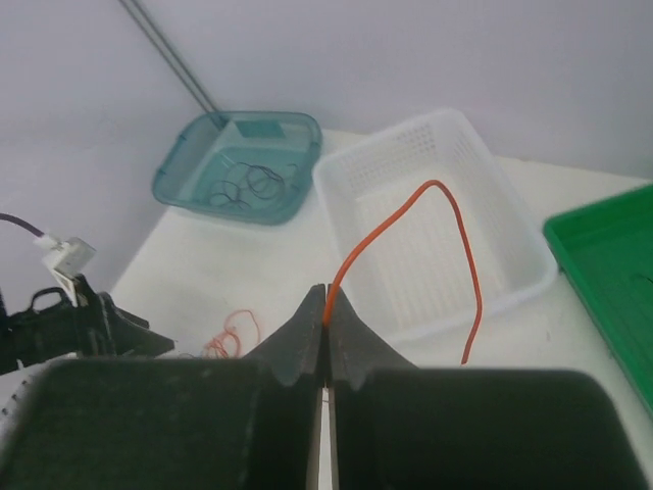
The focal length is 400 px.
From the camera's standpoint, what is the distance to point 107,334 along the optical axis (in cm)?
46.4

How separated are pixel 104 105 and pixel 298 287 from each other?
1.844 ft

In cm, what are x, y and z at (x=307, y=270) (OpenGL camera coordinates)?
(-4.2, -3.8, -73.4)

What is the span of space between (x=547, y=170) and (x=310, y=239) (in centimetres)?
42.8

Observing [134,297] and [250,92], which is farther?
[250,92]

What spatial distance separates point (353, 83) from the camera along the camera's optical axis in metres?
0.728

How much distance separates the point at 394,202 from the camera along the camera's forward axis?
728 millimetres

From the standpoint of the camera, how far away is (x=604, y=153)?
0.612 meters

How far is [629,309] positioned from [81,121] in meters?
0.992

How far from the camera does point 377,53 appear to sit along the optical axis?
2.129ft

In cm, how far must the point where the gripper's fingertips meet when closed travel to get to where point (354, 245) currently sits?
51.9

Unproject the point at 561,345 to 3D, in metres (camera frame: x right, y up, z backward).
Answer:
(0.311, -0.130, -0.536)

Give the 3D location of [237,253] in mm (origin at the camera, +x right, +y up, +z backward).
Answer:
(-189, -9, -806)

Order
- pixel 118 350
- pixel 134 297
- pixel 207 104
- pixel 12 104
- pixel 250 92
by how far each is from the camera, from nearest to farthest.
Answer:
pixel 118 350 < pixel 12 104 < pixel 134 297 < pixel 250 92 < pixel 207 104

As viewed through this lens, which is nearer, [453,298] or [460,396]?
[460,396]

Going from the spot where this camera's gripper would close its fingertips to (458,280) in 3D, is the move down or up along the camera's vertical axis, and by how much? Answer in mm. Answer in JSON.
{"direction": "down", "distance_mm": 30}

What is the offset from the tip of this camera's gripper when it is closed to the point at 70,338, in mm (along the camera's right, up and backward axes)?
(-297, -85, -303)

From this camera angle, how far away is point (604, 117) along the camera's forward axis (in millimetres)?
563

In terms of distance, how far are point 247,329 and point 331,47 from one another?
0.511 meters

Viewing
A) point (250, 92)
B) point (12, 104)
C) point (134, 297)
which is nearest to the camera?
point (12, 104)

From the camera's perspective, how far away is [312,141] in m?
0.777

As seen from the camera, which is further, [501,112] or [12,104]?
[12,104]

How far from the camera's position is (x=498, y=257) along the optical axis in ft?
1.993

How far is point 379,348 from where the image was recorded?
0.291ft

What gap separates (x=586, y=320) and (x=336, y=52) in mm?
569

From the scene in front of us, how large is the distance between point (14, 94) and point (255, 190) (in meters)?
0.451

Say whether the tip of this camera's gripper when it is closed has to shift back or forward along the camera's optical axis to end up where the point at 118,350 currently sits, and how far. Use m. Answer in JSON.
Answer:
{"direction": "forward", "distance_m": 0.322}
